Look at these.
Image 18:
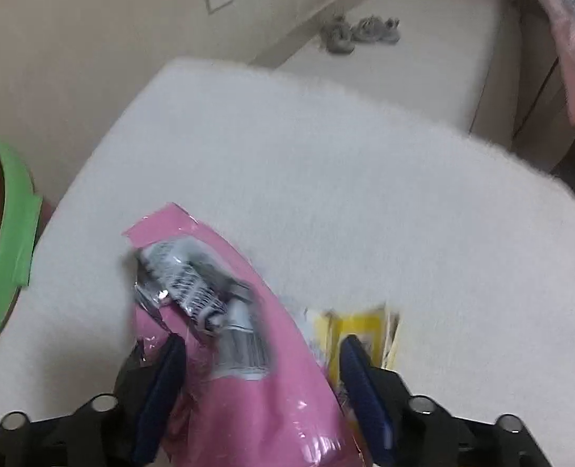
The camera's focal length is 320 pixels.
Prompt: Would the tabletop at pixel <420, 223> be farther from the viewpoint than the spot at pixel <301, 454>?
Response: yes

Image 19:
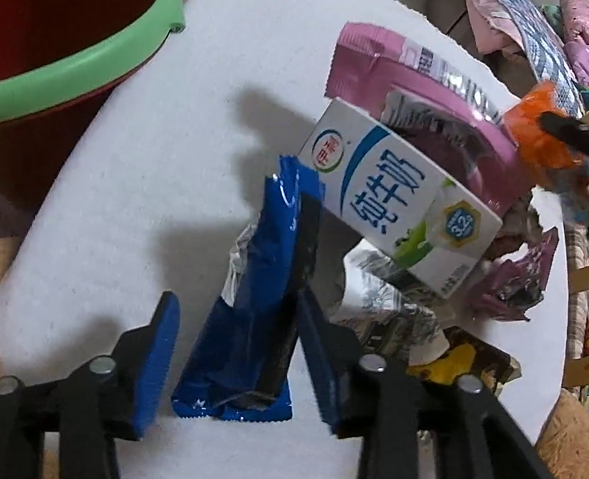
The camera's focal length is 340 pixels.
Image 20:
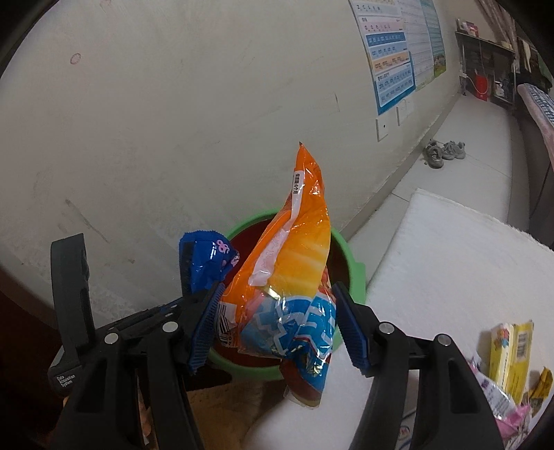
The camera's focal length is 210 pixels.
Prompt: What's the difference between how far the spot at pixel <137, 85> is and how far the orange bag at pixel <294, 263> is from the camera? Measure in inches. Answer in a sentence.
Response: The offset in depth of the spot at pixel <137, 85> relative to the orange bag at pixel <294, 263> is 4.1 inches.

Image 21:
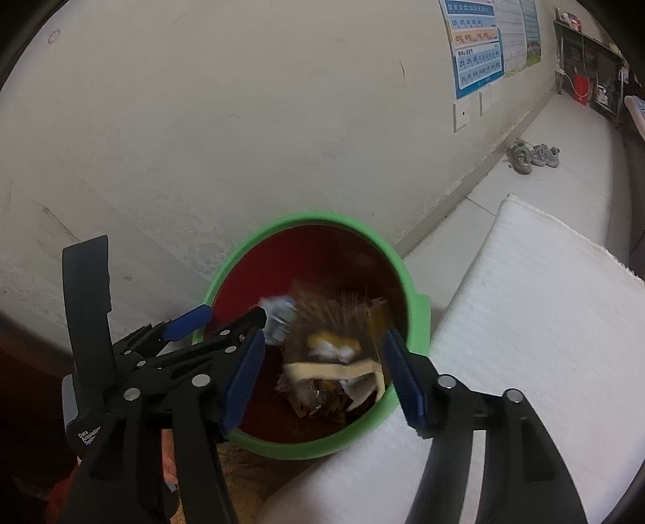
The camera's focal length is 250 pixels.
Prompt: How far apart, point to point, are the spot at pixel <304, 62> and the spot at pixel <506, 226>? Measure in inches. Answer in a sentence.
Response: The distance from the spot at pixel <304, 62> to the spot at pixel <506, 226> is 13.2 inches.

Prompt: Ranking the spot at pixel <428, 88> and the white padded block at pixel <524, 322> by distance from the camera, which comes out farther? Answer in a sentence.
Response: Comparing the white padded block at pixel <524, 322> and the spot at pixel <428, 88>, the more distant object is the spot at pixel <428, 88>.

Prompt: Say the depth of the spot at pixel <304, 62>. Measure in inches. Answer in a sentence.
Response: Measured from the camera, the spot at pixel <304, 62> is 10.1 inches away.

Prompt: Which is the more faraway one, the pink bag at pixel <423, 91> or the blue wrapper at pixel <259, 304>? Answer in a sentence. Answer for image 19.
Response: Depth comparison of the pink bag at pixel <423, 91> and the blue wrapper at pixel <259, 304>: the farther is the pink bag.

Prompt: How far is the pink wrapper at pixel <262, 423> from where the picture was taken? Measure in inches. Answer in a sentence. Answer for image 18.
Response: Seen from the camera, the pink wrapper at pixel <262, 423> lies at a depth of 3.0 inches.

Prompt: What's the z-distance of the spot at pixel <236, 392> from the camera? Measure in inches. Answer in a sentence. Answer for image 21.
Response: The spot at pixel <236, 392> appears at a camera distance of 2.9 inches.

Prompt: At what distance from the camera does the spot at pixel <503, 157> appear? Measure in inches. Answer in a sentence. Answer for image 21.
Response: The spot at pixel <503, 157> lies at roughly 30.6 inches from the camera.

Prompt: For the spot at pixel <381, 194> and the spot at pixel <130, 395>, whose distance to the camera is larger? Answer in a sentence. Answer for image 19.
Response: Comparing the spot at pixel <130, 395> and the spot at pixel <381, 194>, the more distant object is the spot at pixel <381, 194>.

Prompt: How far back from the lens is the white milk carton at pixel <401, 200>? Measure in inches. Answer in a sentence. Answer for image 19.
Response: From the lens, the white milk carton at pixel <401, 200> is about 6.2 inches away.

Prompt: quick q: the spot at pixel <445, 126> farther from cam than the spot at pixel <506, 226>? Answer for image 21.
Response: yes

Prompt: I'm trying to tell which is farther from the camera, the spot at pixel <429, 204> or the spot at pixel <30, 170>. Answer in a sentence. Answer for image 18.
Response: Between the spot at pixel <30, 170> and the spot at pixel <429, 204>, the one that lies farther from the camera is the spot at pixel <30, 170>.

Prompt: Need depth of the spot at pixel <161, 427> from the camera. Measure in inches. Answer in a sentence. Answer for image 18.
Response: The range from the camera to the spot at pixel <161, 427> is 2.8 inches.

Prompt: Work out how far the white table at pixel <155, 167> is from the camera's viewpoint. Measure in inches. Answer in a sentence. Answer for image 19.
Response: Along the camera's viewing axis, the white table at pixel <155, 167> is 6.6 inches out.

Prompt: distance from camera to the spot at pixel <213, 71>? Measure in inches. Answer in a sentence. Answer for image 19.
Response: The distance between the lens and the spot at pixel <213, 71> is 7.9 inches.

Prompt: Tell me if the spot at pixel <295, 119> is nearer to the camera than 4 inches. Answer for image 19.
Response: no

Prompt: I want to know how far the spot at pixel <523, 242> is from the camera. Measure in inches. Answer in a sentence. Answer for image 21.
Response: The spot at pixel <523, 242> has a depth from the camera of 7.7 inches.

